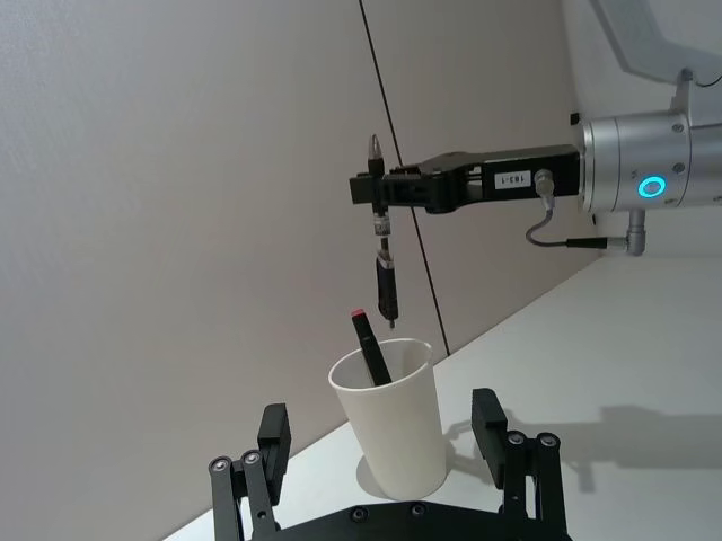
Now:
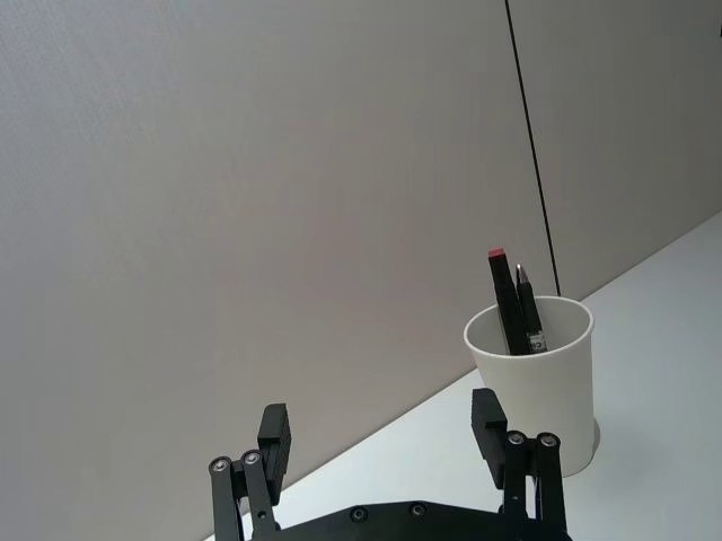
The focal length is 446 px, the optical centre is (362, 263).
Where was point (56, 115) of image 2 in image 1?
out of view
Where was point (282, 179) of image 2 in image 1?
[174, 240]
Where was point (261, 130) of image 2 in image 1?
[154, 197]
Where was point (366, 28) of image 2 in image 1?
[252, 113]
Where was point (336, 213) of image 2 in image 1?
[226, 270]
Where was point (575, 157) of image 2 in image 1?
[448, 218]
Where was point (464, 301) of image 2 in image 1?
[352, 346]
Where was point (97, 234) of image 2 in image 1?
out of view
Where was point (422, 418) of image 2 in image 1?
[314, 458]
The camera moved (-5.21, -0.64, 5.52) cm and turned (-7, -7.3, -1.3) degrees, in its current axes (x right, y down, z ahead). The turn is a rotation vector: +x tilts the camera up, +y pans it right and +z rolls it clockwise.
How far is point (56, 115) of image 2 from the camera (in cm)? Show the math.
Match in image 1: out of view, so can't triangulate
Depth by eye ≈ 28.2 cm
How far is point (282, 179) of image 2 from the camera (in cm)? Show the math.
Match in image 1: (174, 240)
Lens distortion: small
Without the rotation = (174, 240) rotated by (7, 7.3, 1.3) degrees = (237, 183)
Parallax in x = 237 - 282 = -45 px
Pixels from centre = 237 - 362 = -125 px
Depth = (focal length · move right - pixels from centre · move ahead) / parallax = (446 · (-5.21) - (-125) · 5.52) / (-45) = (-2323.66 - (-690)) / (-45) = -1633.66 / (-45) = 36.3 cm
